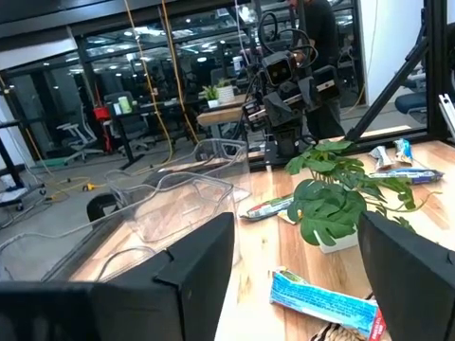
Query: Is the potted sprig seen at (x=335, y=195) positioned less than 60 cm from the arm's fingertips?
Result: Yes
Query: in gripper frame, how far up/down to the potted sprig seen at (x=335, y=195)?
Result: 8.1 cm down
